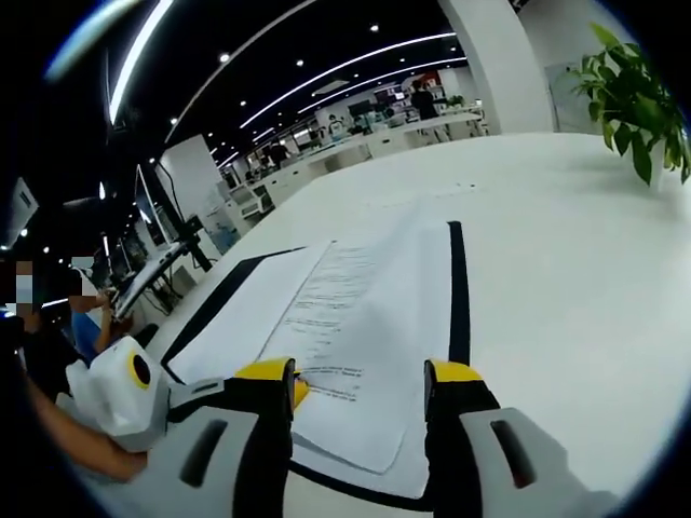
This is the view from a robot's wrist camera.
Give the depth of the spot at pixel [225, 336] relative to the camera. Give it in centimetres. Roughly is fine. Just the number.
28

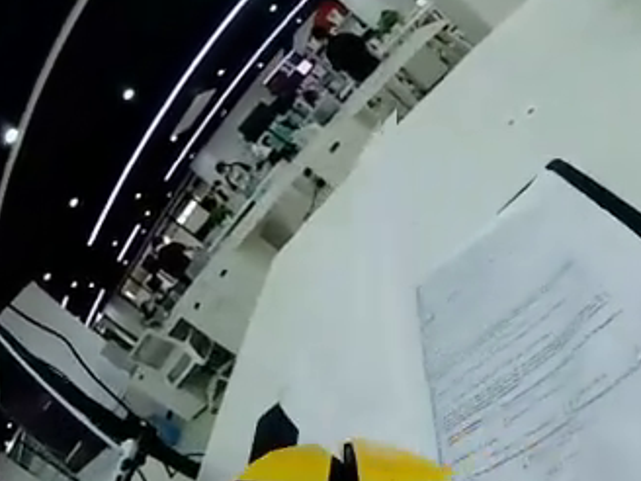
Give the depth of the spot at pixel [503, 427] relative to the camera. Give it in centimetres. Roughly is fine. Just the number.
20

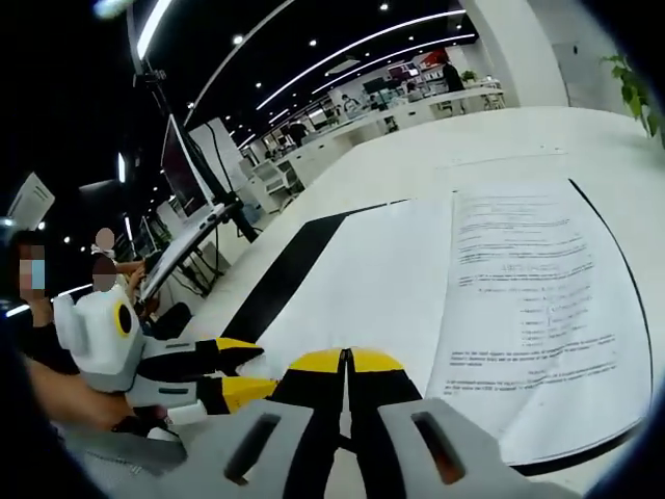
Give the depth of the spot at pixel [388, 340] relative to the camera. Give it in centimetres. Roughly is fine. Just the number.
16

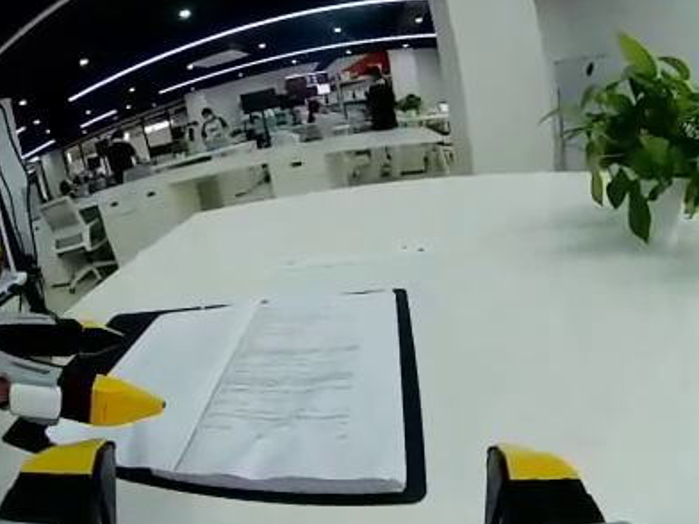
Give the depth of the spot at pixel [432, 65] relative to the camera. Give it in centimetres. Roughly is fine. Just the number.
598

